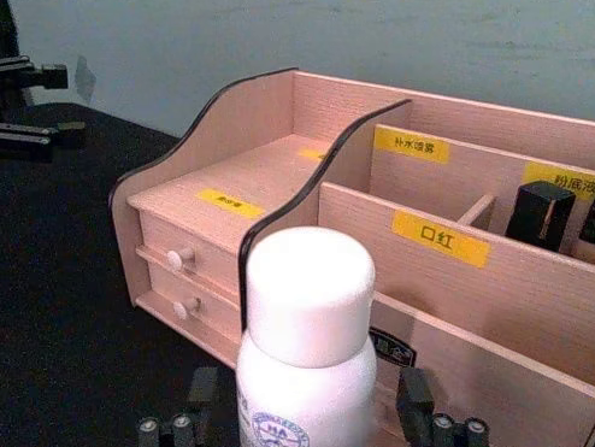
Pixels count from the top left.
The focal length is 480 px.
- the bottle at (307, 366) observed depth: 127 mm.
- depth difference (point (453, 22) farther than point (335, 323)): 266 mm.
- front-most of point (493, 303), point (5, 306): Point (493, 303).
